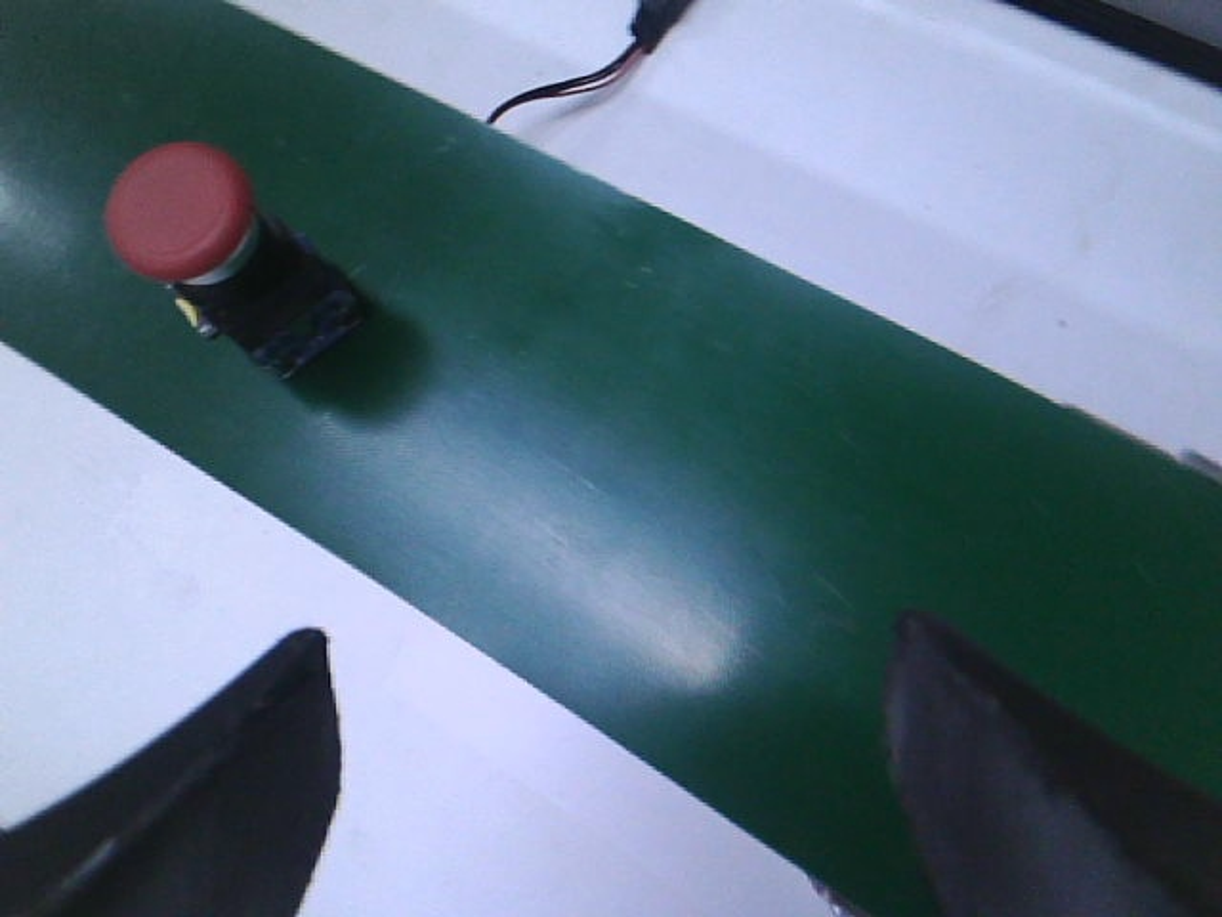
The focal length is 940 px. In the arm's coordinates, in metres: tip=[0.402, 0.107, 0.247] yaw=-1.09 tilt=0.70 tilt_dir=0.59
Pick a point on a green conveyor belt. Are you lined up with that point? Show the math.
Green conveyor belt: pixel (652, 467)
Where the gripper would land if it went straight down: (681, 734)
Offset right in the picture ≈ -0.006 m
Offset up in the picture ≈ 0.075 m
Picture right, in the arm's axes = (cos(yaw), sin(yaw)) = (cos(-1.09), sin(-1.09)) = (0.462, -0.887)
Picture up, in the arm's axes = (-sin(yaw), cos(yaw)) = (0.887, 0.462)
Move = offset right × picture right + offset up × picture up = -0.006 × (0.462, -0.887) + 0.075 × (0.887, 0.462) = (0.064, 0.040) m
Target = tip + move = (0.402, 0.107) + (0.064, 0.040) = (0.466, 0.147) m
Distance to move = √(0.064² + 0.040²) = 0.075 m
Lined up (within 0.02 m)? 0.075 ≥ 0.02, so no
